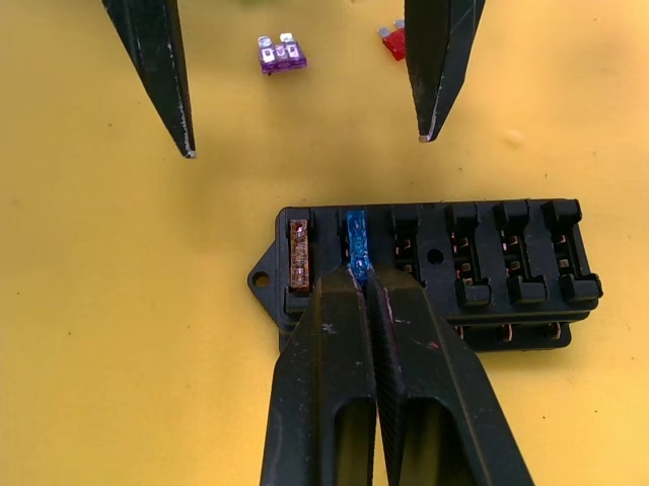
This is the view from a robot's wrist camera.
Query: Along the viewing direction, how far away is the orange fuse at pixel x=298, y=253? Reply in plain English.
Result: It's 10.9 cm away.
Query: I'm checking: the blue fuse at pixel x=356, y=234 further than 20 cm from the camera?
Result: No.
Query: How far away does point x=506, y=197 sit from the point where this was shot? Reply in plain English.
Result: Estimated at 15.2 cm.
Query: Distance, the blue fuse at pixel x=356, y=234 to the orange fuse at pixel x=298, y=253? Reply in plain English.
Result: They're about 1.7 cm apart.
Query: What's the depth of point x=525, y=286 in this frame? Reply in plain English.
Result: Maybe 10.8 cm.
